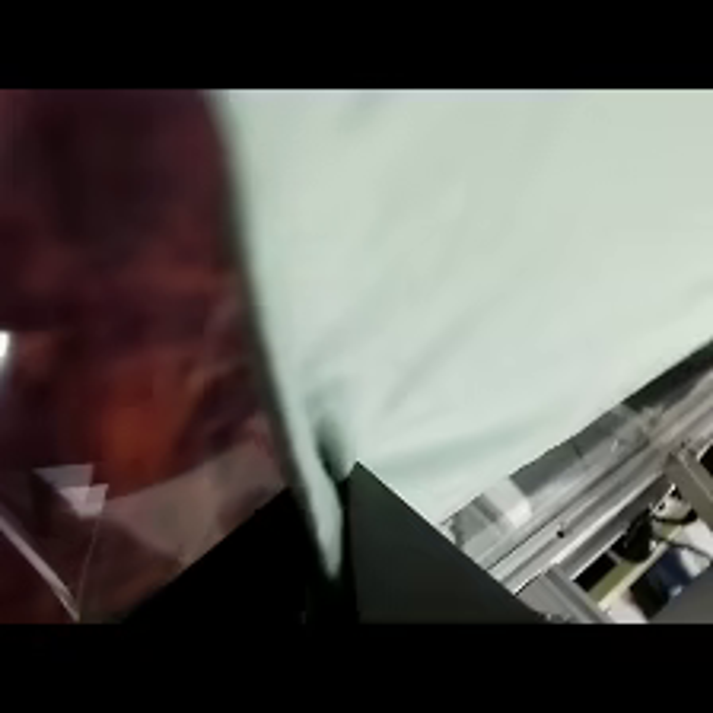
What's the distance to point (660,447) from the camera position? 57.8 cm.
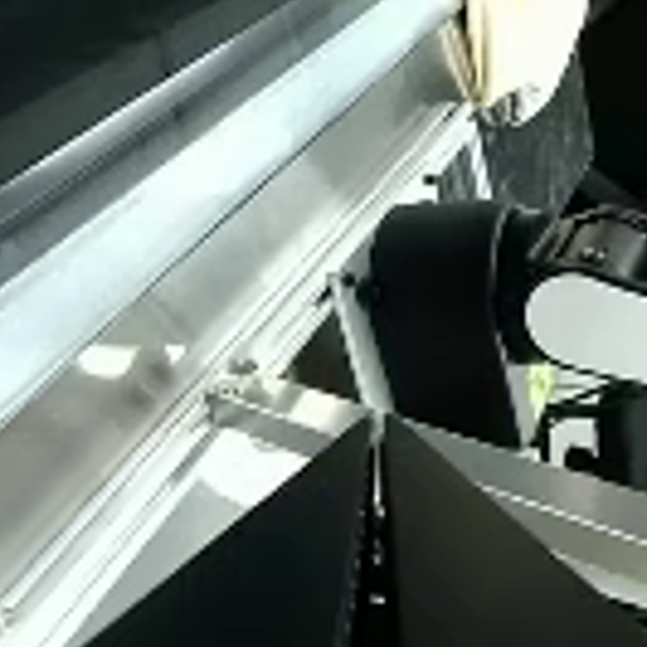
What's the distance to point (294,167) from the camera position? 60.1 cm.
